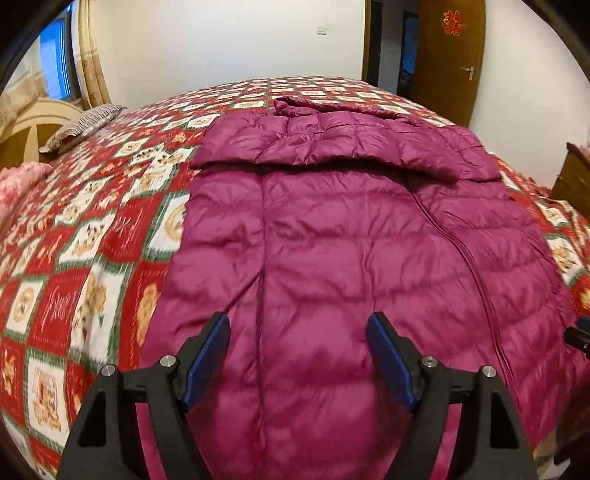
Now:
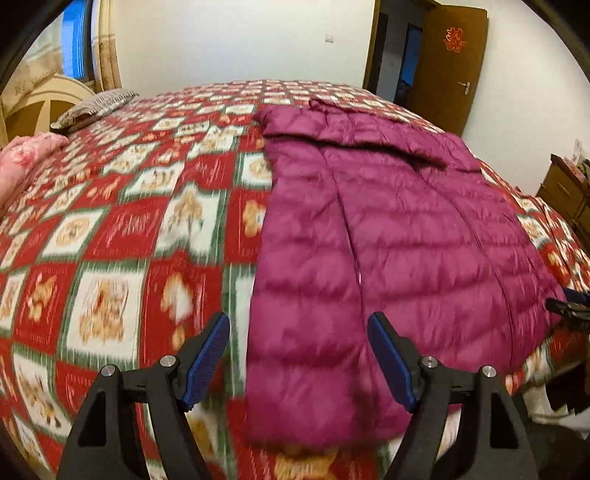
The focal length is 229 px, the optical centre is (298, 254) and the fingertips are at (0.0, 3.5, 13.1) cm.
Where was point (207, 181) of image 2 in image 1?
[121, 246]
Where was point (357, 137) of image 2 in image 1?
[319, 150]
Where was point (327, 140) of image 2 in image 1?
[272, 162]
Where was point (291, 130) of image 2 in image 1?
[223, 155]
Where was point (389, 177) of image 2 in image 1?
[362, 215]
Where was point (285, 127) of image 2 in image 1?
[216, 153]
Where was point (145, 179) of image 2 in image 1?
[80, 237]
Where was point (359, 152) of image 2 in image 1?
[321, 174]
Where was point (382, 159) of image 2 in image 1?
[357, 182]
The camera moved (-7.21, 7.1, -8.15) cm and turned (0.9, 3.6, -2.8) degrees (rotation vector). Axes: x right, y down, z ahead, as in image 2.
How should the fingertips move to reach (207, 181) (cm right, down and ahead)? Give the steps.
In image 1: (121, 246)
Lens distortion: too large to triangulate
Depth: about 23.7 cm
Right of the camera: about -10.4 cm
Down from the camera: about -8.4 cm
From the fingertips = (right, down, depth) - fingertips = (-10.4, -8.4, 23.7) - (0.0, 3.5, 13.1) = (-10.4, -11.9, 10.6) cm
Between the fingers? no
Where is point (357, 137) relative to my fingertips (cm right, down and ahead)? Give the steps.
In image 1: (319, 150)
Lens distortion: too large to triangulate
Depth: about 28.6 cm
Right of the camera: about 8.4 cm
Down from the camera: about -16.6 cm
From the fingertips = (right, down, depth) - fingertips = (8.4, -16.6, 28.6) - (0.0, 3.5, 13.1) = (8.4, -20.1, 15.5) cm
Between the fingers? no
